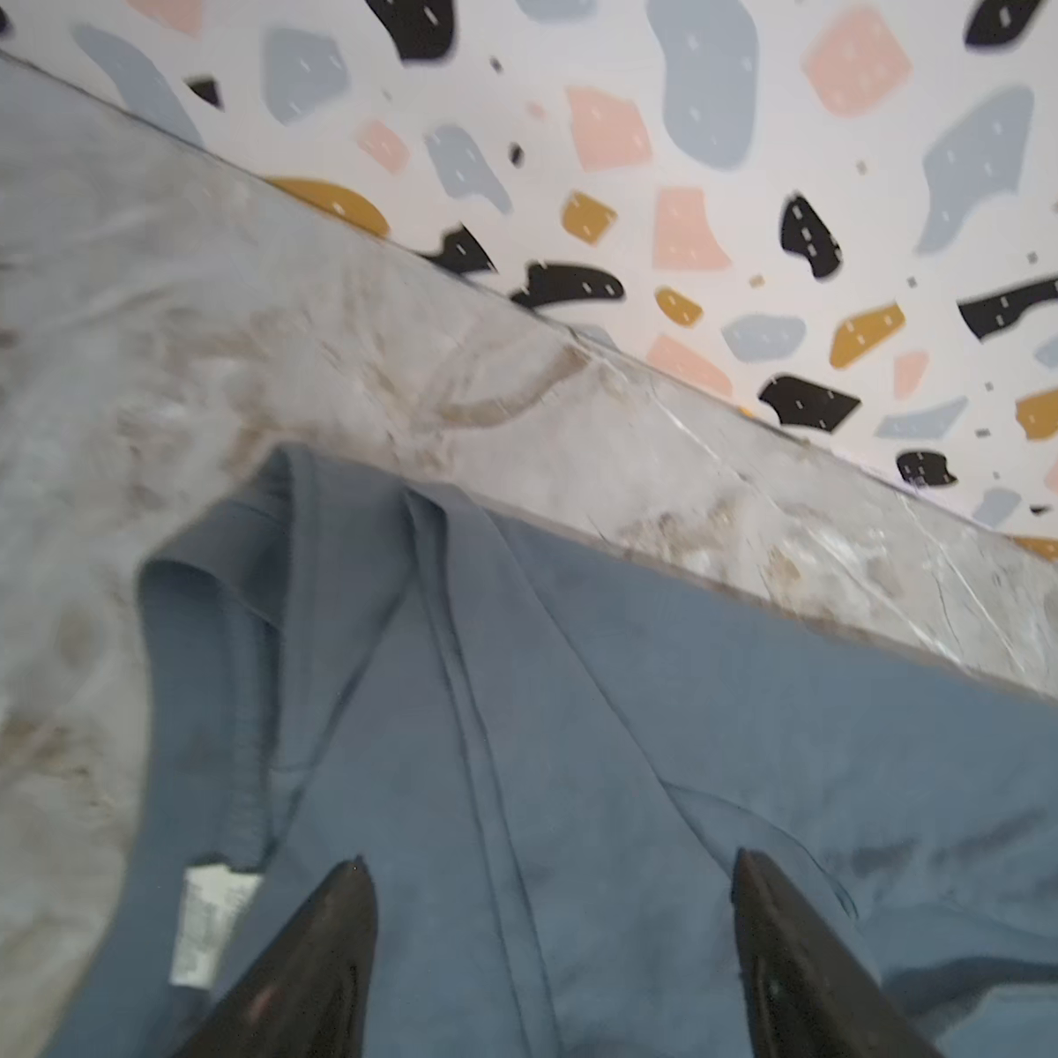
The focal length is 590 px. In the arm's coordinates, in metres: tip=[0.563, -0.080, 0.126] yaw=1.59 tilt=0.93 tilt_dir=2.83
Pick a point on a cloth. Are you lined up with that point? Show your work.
Cloth: at (454, 699)
Where the gripper would land if lowered straight down: (409, 860)
Error right in the picture ≈ 0.011 m
Error up in the picture ≈ 0.047 m
Picture right, in the arm's axes = (cos(yaw), sin(yaw)) = (cos(1.59), sin(1.59)) = (-0.019, 1.000)
Picture up, in the arm's axes = (-sin(yaw), cos(yaw)) = (-1.000, -0.019)
Move = error right * picture right + error up * picture up = 0.011 * (-0.019, 1.000) + 0.047 * (-1.000, -0.019) = (-0.047, 0.010) m
Goal = tip + move = (0.563, -0.080) + (-0.047, 0.010) = (0.516, -0.070) m
Distance to move = sqrt((-0.047)^2 + 0.010^2) = 0.048 m
Lined up (within 0.02 m)? 0.048 >= 0.02, so no
